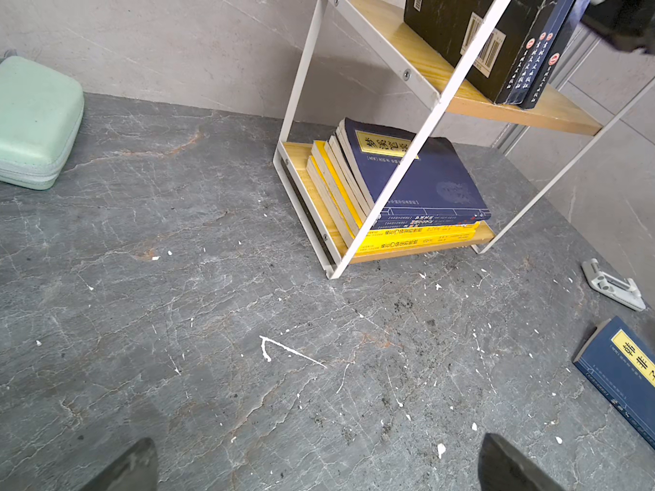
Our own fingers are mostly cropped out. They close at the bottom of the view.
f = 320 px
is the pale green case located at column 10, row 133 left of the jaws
Yep.

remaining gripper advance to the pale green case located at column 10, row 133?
Around 25.2 centimeters to go.

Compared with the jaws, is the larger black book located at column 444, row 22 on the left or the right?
Right!

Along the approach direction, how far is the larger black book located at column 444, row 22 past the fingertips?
About 28.4 centimeters.

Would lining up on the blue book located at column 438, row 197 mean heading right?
Yep.

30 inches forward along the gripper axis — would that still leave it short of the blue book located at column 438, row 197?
Nope.

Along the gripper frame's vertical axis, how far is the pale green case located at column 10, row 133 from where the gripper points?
In the gripper frame, the vertical correction needed to align with the pale green case located at column 10, row 133 is 6.4 centimeters up.

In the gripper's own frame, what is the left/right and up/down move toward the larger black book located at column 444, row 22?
It's 11.3 centimeters right and 14.5 centimeters up in the gripper's frame.

